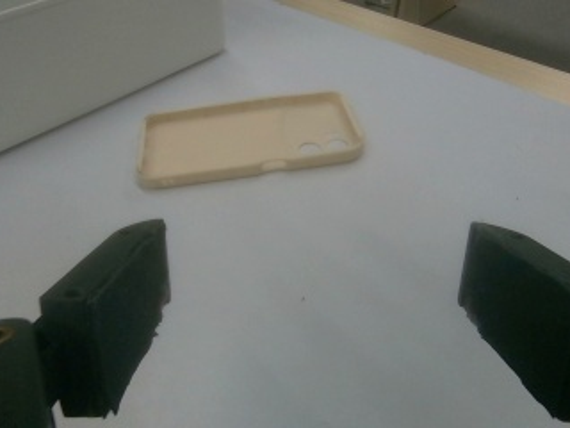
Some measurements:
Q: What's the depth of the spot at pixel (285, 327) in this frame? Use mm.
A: It's about 204 mm away.
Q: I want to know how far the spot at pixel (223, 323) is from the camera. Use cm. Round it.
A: I'd say 21 cm.
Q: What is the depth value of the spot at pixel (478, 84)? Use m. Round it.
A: Depth: 0.33 m.
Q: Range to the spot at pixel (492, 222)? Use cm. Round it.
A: About 24 cm.
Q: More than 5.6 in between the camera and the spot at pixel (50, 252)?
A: yes
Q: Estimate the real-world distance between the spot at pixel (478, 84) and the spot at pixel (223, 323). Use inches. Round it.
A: It comes to 11 in.
